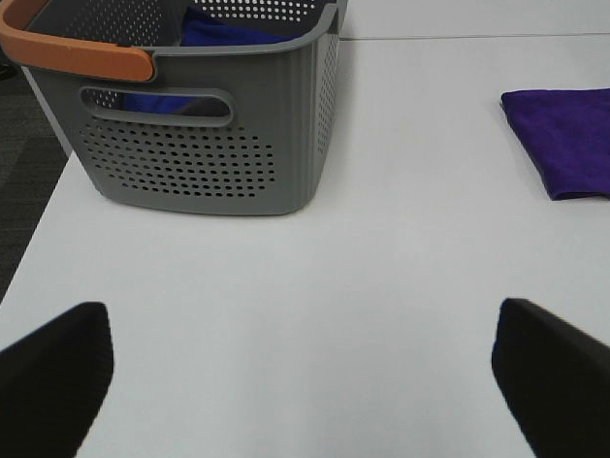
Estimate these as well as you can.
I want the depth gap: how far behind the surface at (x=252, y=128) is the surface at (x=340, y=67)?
~9.7 inches
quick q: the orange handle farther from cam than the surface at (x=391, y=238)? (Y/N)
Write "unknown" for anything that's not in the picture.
N
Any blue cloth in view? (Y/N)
Y
